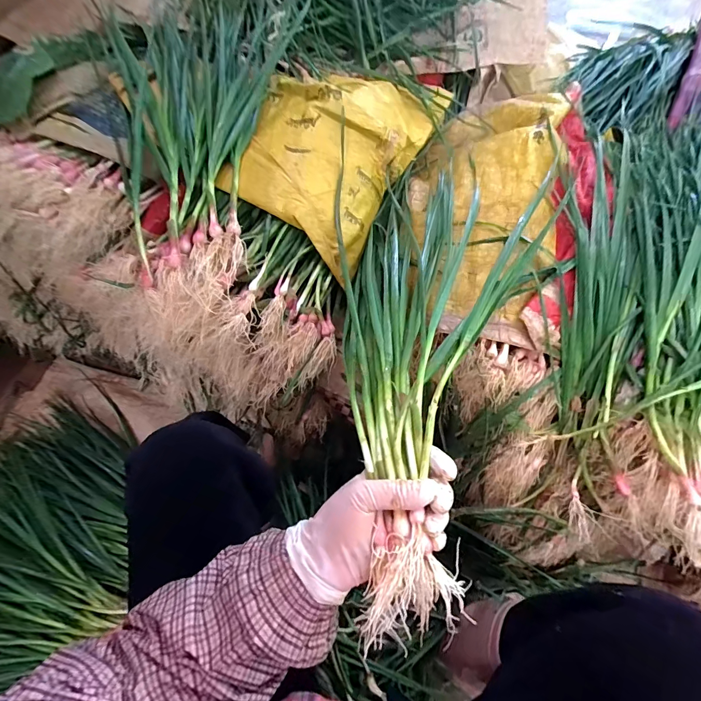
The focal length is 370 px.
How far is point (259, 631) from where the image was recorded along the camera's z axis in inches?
10.85

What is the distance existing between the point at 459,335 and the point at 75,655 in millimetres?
434

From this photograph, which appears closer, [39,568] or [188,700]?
[188,700]

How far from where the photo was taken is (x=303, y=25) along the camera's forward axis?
65.3 cm

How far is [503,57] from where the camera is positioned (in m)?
0.731

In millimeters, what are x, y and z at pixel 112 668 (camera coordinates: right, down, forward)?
(-186, 248, 290)

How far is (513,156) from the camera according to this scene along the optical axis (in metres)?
0.557

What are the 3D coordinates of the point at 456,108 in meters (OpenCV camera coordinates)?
(0.217, -0.495, 0.760)

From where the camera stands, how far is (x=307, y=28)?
659 millimetres

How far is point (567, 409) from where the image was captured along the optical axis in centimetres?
47.0

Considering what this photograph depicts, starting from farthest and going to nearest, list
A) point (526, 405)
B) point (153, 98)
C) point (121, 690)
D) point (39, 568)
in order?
point (39, 568)
point (153, 98)
point (526, 405)
point (121, 690)

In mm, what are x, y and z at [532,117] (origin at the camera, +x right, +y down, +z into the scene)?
(300, -383, 612)

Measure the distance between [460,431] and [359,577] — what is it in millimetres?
281

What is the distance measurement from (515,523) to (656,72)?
86.6 centimetres

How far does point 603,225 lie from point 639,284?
95mm

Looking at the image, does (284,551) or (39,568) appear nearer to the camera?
(284,551)

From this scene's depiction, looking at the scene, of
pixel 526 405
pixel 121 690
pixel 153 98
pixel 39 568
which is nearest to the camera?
pixel 121 690

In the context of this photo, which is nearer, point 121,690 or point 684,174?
point 121,690

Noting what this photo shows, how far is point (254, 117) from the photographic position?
0.566 meters

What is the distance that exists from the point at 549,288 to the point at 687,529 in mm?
301

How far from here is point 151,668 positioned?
0.289 metres

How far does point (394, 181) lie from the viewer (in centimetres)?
61.2

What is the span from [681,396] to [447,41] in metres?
0.740
